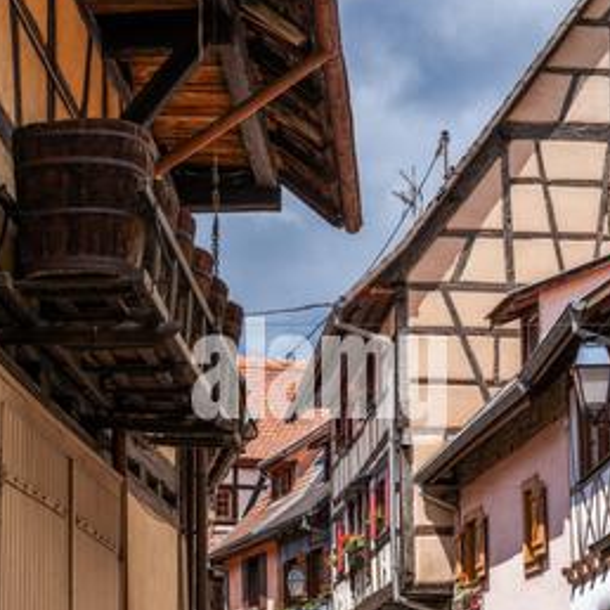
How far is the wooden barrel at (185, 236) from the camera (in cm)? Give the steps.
Opposite edges: (181, 206), (191, 266)
Physical span: about 34.7 cm
Span in the image = sqrt((191 - 181)^2 + (266 - 206)^2) = 61 px
Focal length: about 1900 px
Depth = focal length * physical span / span in the image = 1900 * 34.7 / 61 = 1080.8 cm
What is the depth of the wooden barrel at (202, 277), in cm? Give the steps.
Opposite edges: (205, 249), (206, 302)
Physical span: about 32.1 cm
Span in the image = sqrt((206 - 205)^2 + (302 - 249)^2) = 53 px
Depth = focal length * physical span / span in the image = 1900 * 32.1 / 53 = 1150.8 cm
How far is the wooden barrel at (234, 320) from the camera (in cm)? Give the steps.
Opposite edges: (237, 303), (234, 343)
Physical span: about 26.9 cm
Span in the image = sqrt((237 - 234)^2 + (343 - 303)^2) = 40 px
Depth = focal length * physical span / span in the image = 1900 * 26.9 / 40 = 1277.8 cm
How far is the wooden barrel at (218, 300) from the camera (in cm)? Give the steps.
Opposite edges: (220, 278), (215, 325)
Physical span: about 30.0 cm
Span in the image = sqrt((220 - 215)^2 + (325 - 278)^2) = 47 px
Depth = focal length * physical span / span in the image = 1900 * 30.0 / 47 = 1212.8 cm
